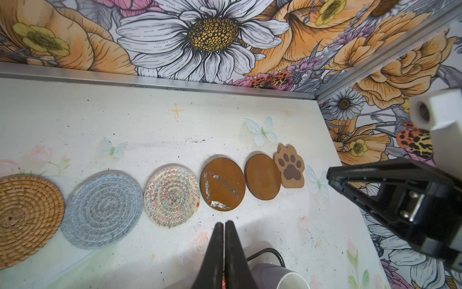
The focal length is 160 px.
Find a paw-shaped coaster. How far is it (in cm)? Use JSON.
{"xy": [289, 161], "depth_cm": 48.0}
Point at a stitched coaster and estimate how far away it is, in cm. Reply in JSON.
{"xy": [172, 196], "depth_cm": 31.1}
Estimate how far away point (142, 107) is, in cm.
34.9
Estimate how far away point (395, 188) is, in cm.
17.2
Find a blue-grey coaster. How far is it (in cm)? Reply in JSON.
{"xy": [103, 210], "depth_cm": 26.1}
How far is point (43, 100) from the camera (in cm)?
27.8
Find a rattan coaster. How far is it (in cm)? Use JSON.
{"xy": [37, 228], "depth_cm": 22.4}
